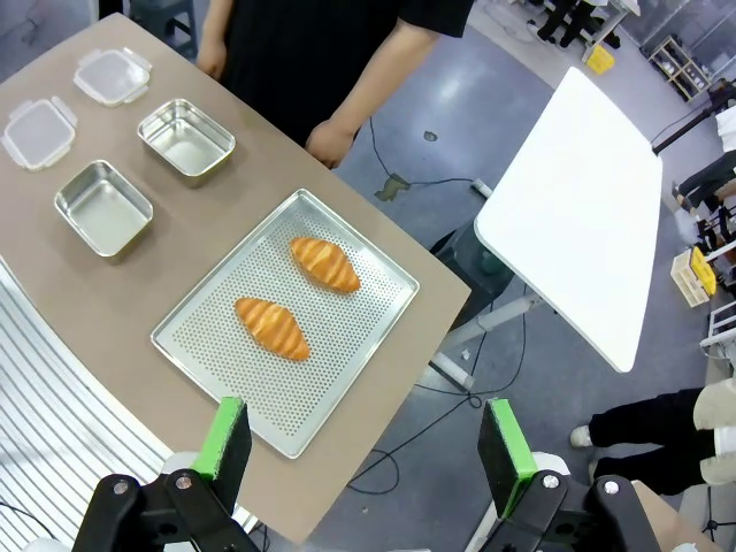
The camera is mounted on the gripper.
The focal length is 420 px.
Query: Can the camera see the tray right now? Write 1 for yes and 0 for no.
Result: 1
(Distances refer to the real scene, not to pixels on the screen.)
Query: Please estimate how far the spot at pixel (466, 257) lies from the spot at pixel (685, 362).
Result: 225 cm
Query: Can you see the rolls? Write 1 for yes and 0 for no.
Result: 1
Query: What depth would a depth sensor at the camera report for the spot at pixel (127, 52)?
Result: It's about 78 cm away.
